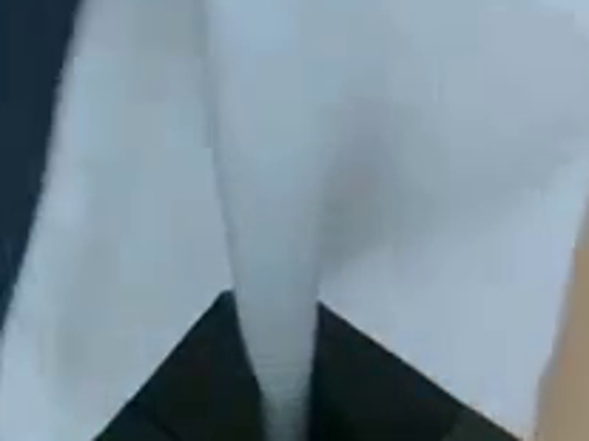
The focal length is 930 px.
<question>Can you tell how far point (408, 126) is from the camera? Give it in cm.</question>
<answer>Looks like 20.4 cm.</answer>
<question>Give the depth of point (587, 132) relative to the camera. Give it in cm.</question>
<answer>Somewhere near 21.5 cm.</answer>
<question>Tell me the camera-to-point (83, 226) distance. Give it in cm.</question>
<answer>Depth: 21.9 cm.</answer>
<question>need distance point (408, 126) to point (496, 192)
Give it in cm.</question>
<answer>Just about 2.4 cm.</answer>
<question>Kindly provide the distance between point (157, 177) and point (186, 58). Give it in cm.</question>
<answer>It's about 3.0 cm.</answer>
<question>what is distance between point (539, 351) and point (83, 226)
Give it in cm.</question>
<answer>Best guess: 10.8 cm.</answer>
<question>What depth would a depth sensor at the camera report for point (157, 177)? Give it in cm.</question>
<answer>22.0 cm or so.</answer>
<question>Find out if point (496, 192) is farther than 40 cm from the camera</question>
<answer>no</answer>
